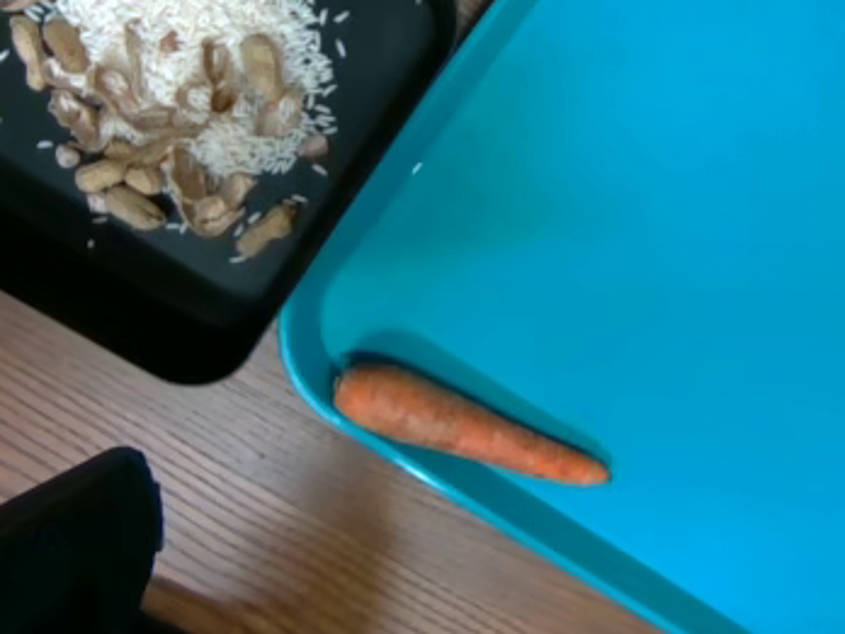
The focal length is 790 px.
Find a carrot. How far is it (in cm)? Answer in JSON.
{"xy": [392, 402], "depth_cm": 31.7}
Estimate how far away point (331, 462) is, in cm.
35.2
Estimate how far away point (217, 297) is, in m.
0.33
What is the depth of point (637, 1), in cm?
31.9
